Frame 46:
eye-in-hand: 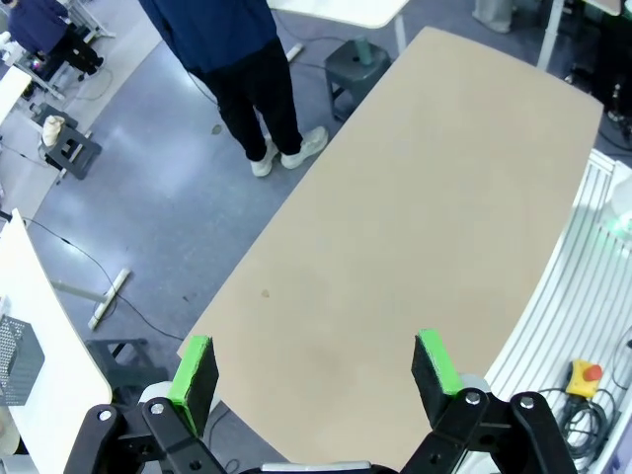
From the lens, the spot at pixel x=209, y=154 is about 7.2 ft away.
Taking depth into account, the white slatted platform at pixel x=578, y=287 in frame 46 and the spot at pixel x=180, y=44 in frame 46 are 4.6 ft apart.
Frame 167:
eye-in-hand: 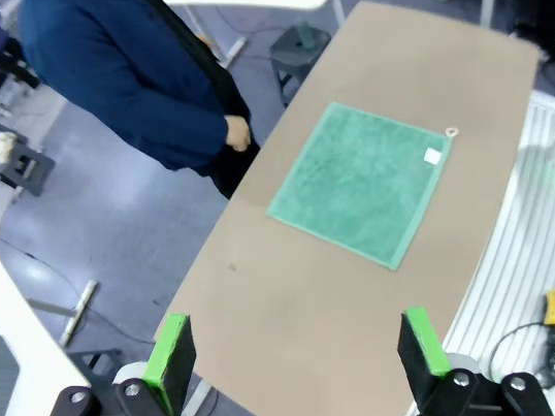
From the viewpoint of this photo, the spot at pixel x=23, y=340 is 3.4 ft away.
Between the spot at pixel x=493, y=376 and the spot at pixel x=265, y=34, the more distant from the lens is the spot at pixel x=265, y=34.
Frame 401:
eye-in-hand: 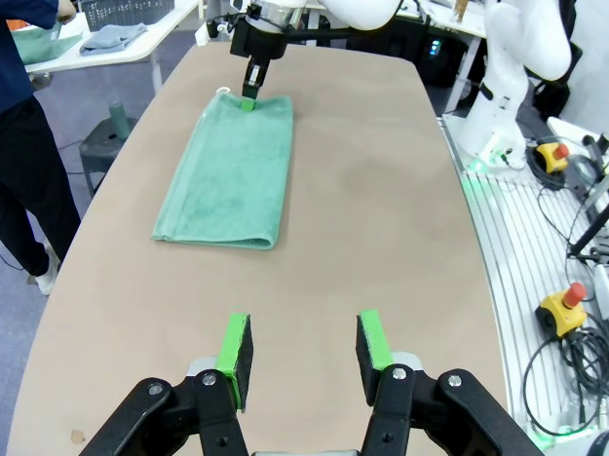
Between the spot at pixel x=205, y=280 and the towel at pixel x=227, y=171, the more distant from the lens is the towel at pixel x=227, y=171.
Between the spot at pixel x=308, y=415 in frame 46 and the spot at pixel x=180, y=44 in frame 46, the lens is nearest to the spot at pixel x=308, y=415 in frame 46.
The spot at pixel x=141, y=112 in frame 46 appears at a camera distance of 8.6 ft.
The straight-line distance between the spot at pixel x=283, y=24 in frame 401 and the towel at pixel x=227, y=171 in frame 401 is 0.8 ft.
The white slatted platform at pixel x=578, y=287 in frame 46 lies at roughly 2.4 ft from the camera.
